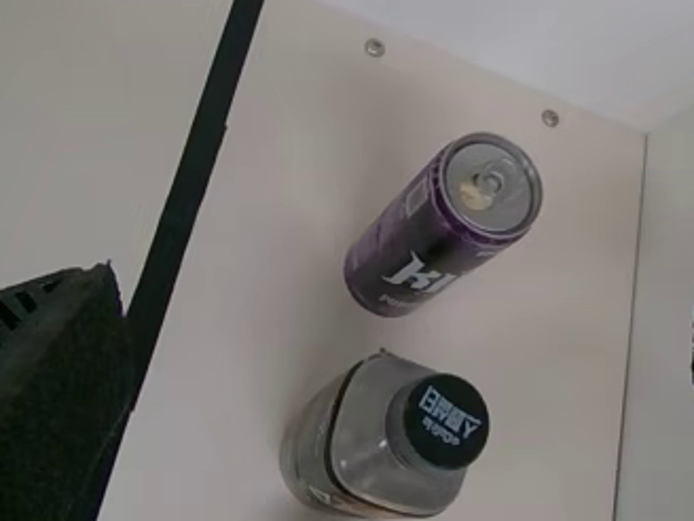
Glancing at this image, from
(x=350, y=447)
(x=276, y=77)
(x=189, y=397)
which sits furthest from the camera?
(x=276, y=77)

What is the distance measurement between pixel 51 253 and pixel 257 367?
126mm

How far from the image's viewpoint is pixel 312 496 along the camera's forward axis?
43.9 centimetres

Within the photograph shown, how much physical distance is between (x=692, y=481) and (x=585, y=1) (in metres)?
0.301

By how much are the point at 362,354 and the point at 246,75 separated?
0.192 metres

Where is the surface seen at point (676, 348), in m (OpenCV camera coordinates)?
(0.210, 0.057, 0.511)

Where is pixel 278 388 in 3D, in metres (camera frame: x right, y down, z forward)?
(-0.038, 0.073, 0.487)

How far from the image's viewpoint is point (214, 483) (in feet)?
1.515

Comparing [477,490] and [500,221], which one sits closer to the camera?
[500,221]

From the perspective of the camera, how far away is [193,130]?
0.519m

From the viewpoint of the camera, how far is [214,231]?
19.82 inches

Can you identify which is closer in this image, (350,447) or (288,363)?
(350,447)

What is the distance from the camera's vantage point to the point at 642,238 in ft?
1.927

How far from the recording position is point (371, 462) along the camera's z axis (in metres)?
0.352

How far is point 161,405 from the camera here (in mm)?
467

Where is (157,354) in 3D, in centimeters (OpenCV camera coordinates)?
(-10.1, 5.1, 47.4)

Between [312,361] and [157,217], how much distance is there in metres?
0.121

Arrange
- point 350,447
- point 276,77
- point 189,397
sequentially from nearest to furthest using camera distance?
point 350,447 < point 189,397 < point 276,77

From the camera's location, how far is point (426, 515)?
370mm

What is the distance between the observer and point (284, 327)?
49.8 centimetres

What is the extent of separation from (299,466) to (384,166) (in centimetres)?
20.7

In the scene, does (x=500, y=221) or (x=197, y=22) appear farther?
(x=197, y=22)

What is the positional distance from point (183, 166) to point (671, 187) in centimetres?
33.2
